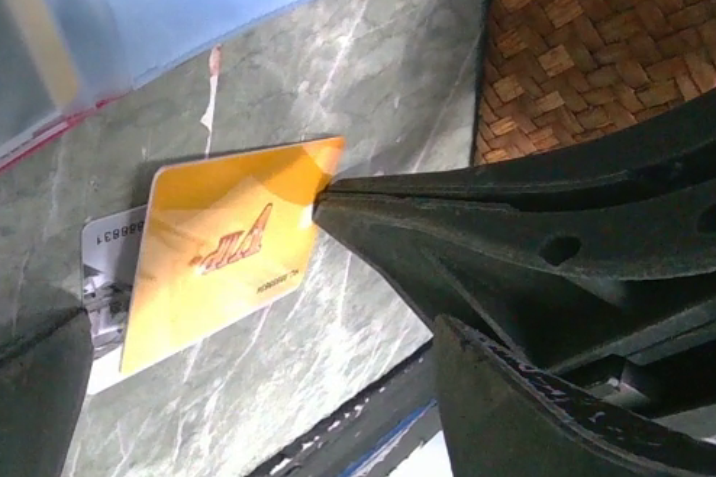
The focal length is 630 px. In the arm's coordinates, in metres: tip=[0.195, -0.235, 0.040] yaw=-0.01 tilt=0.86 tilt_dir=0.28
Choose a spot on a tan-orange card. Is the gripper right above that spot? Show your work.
Tan-orange card: pixel (228, 241)
Going straight down, the gripper lands at: (173, 268)
Gap right in the picture ≈ 0.020 m
Gap up in the picture ≈ -0.002 m
Picture right, in the arm's axes = (cos(yaw), sin(yaw)) = (cos(-0.01), sin(-0.01)) = (1.000, -0.010)
Picture up, in the arm's axes = (-sin(yaw), cos(yaw)) = (0.010, 1.000)
Move = gap right × picture right + gap up × picture up = 0.020 × (1.000, -0.010) + (-0.002) × (0.010, 1.000) = (0.020, -0.002) m
Target = tip + move = (0.195, -0.235) + (0.020, -0.002) = (0.215, -0.237) m
Distance to move = √(0.020² + (-0.002)²) = 0.02010 m
Lined up (within 0.02 m)? 0.02010 ≥ 0.02, so no
